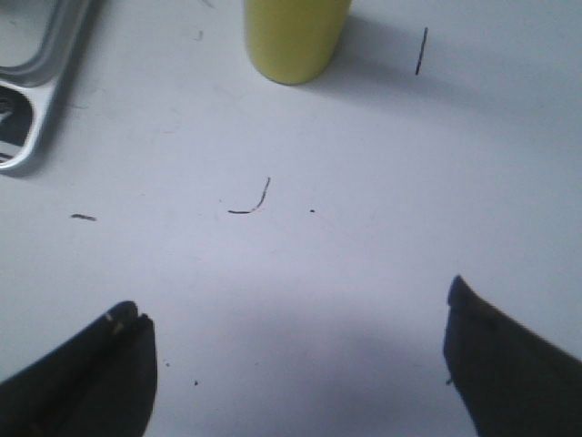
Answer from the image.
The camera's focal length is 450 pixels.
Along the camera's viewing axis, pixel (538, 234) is 31.5 cm out.
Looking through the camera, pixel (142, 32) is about 31.2 cm away.
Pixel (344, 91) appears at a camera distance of 32.0 cm.
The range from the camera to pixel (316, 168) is 30.9 cm.
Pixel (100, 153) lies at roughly 29.6 cm from the camera.
